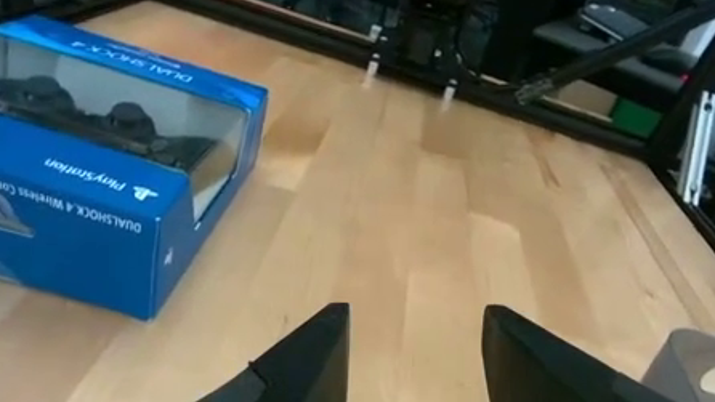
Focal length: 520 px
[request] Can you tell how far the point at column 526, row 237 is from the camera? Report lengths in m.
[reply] 0.453
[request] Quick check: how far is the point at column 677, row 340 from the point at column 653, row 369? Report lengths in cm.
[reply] 1.7
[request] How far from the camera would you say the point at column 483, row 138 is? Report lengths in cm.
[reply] 63.4
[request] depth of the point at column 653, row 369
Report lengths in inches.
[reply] 9.2
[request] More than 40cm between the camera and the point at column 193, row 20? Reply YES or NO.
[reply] YES
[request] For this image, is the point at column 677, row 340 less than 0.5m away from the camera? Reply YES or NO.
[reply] YES
